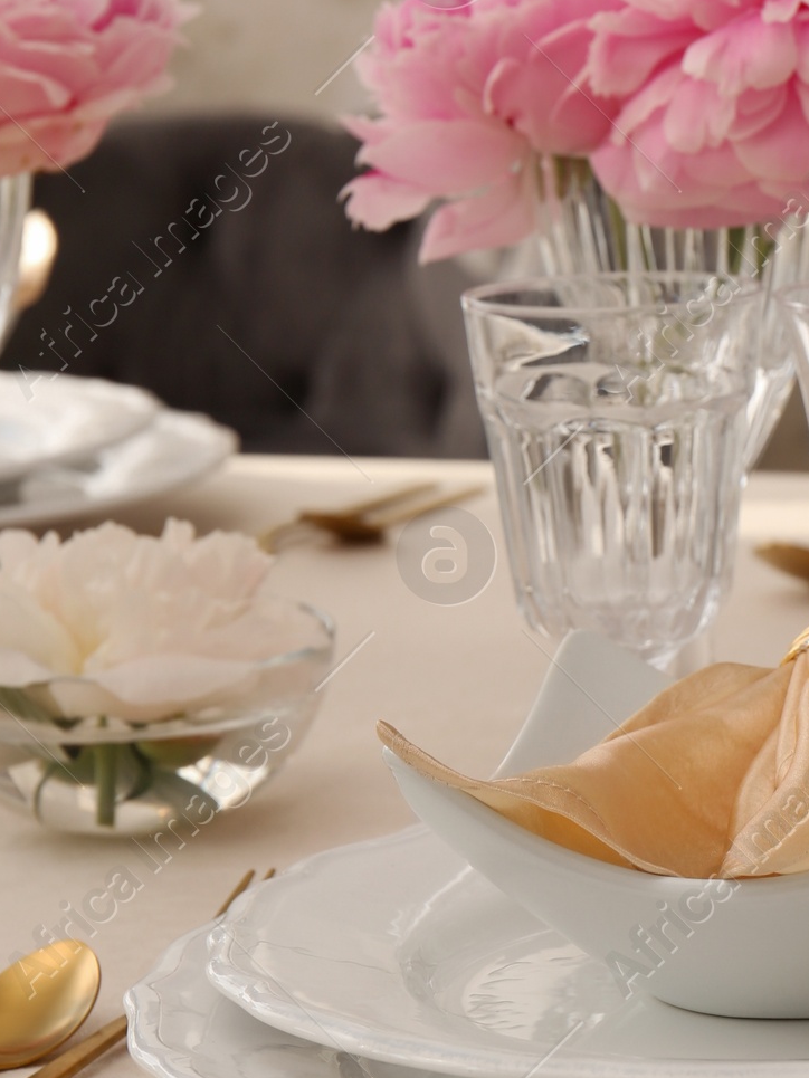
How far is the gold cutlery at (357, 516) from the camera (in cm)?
134.6
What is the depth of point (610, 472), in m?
0.83
